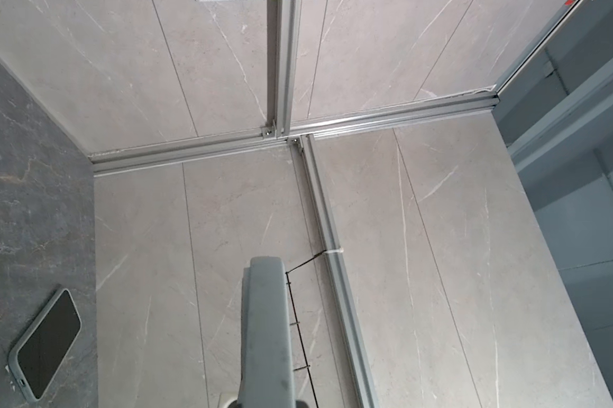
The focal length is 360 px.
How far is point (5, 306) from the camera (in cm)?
42.8
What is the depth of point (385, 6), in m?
0.57
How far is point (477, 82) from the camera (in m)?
0.82
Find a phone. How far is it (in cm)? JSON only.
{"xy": [39, 351], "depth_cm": 46.5}
